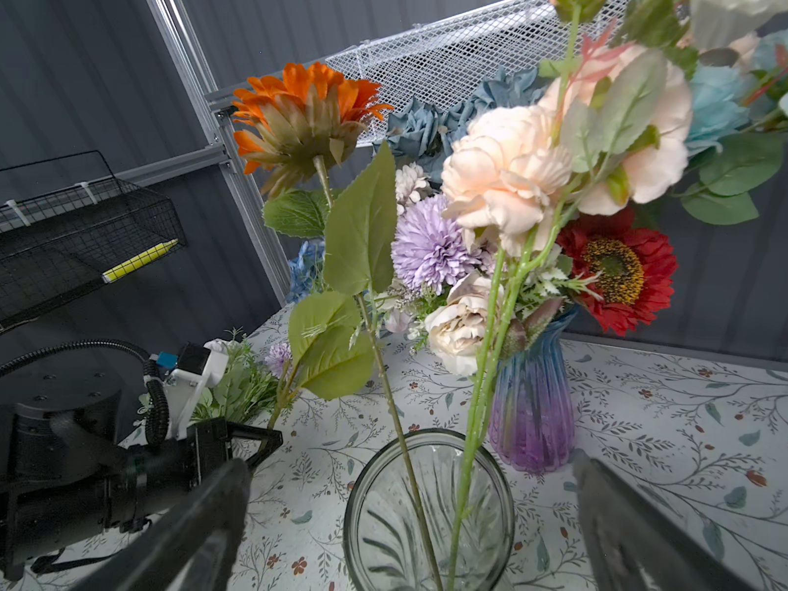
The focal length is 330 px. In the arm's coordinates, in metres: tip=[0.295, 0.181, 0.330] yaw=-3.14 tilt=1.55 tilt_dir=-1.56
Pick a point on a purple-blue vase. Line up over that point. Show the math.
Purple-blue vase: at (532, 427)
Where the gripper would land: below the picture
Offset right in the picture ≈ 0.091 m
Offset up in the picture ≈ 0.194 m
Picture right, in the arm's axes = (cos(yaw), sin(yaw)) = (cos(-3.14), sin(-3.14)) = (-1.000, -0.002)
Picture up, in the arm's axes = (-sin(yaw), cos(yaw)) = (0.002, -1.000)
Move = offset right * picture right + offset up * picture up = 0.091 * (-1.000, -0.002) + 0.194 * (0.002, -1.000) = (-0.091, -0.194) m
New position = tip + move = (0.295, 0.181) + (-0.091, -0.194) = (0.204, -0.013) m
Distance to move = sqrt((-0.091)^2 + (-0.194)^2) = 0.214 m
Already lined up (within 0.02 m)? 0.214 >= 0.02, so no
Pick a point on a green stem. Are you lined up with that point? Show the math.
Green stem: at (368, 316)
Where the gripper would land: below the picture
Offset right in the picture ≈ -0.033 m
Offset up in the picture ≈ 0.122 m
Picture right, in the arm's axes = (cos(yaw), sin(yaw)) = (cos(-3.14), sin(-3.14)) = (-1.000, -0.002)
Picture up, in the arm's axes = (-sin(yaw), cos(yaw)) = (0.002, -1.000)
Move = offset right * picture right + offset up * picture up = -0.033 * (-1.000, -0.002) + 0.122 * (0.002, -1.000) = (0.033, -0.122) m
New position = tip + move = (0.295, 0.181) + (0.033, -0.122) = (0.328, 0.059) m
Distance to move = sqrt(0.033^2 + (-0.122)^2) = 0.126 m
Lined up (within 0.02 m)? 0.126 >= 0.02, so no
